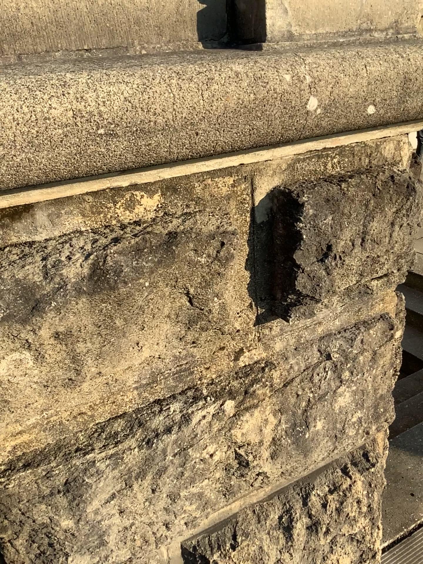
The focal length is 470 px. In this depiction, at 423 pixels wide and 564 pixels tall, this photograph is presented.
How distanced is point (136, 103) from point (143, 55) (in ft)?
0.70

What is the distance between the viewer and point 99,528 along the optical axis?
38.1 inches

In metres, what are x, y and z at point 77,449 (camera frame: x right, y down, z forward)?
(-0.27, 0.35, 0.93)

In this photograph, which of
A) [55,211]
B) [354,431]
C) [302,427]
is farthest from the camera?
[354,431]

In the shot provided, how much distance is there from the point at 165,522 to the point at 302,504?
19.0 inches

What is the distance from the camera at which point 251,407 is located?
1090 mm

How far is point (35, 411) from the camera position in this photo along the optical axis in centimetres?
84

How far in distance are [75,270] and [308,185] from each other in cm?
52

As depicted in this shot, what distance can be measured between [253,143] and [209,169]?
118 millimetres

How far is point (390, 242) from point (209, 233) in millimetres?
498

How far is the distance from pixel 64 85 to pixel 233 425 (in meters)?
0.78

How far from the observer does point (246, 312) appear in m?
1.08

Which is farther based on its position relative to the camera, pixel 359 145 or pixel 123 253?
pixel 359 145

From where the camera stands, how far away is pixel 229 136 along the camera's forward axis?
768 mm

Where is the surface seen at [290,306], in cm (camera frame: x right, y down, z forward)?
(18, 7, 107)

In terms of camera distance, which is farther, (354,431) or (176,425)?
(354,431)

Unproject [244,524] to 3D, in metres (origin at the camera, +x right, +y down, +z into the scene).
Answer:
(0.09, 0.68, 1.27)

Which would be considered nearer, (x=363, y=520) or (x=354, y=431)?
(x=354, y=431)

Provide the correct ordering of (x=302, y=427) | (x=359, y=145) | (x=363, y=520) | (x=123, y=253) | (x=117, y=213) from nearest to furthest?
(x=123, y=253) < (x=117, y=213) < (x=359, y=145) < (x=302, y=427) < (x=363, y=520)

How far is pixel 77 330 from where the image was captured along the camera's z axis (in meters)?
0.75

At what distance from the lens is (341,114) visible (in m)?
0.85

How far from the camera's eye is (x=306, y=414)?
1.20 metres

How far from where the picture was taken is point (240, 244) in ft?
3.19
